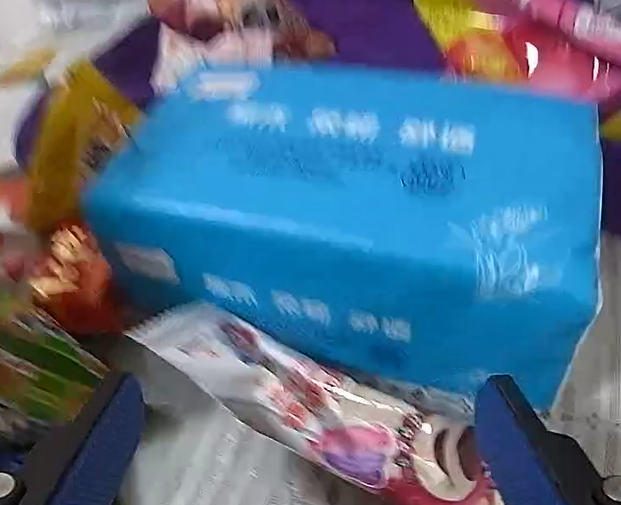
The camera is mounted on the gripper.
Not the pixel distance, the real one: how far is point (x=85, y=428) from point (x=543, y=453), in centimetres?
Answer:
8.1 cm
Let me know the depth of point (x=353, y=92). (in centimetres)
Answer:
16.7 cm
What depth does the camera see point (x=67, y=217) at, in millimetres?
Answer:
229 mm
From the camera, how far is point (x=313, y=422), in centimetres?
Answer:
12.8 cm
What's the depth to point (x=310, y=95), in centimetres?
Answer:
17.0 cm
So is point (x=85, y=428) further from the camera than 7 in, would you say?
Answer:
No
